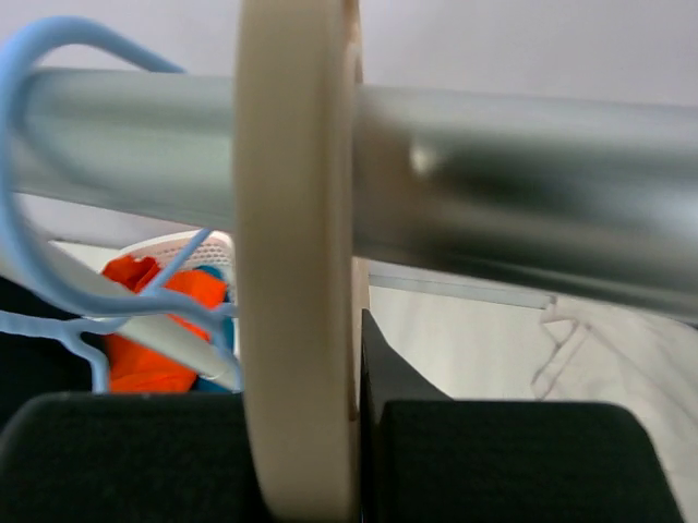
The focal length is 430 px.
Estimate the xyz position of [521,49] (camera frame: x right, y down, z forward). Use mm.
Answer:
(112, -143, 281)

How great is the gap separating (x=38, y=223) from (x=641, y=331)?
37.69 inches

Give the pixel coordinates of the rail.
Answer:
(503,206)

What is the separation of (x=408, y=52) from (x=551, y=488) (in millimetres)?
320

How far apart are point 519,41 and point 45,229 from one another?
837mm

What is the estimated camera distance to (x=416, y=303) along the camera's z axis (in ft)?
1.920

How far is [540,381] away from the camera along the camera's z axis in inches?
19.81

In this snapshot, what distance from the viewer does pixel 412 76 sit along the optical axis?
317 mm

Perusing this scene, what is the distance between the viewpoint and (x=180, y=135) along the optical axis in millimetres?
67

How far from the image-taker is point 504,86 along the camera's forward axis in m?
0.308

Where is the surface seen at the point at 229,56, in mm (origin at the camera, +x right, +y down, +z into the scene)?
(-100, -168, 340)

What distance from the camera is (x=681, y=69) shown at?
269mm

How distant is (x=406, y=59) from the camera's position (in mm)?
306

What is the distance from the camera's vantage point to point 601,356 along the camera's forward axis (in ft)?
1.643

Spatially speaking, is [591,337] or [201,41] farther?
[591,337]

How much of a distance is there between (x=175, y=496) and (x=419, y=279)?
574 mm

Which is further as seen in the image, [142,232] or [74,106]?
[142,232]

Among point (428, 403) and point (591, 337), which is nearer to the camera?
point (428, 403)
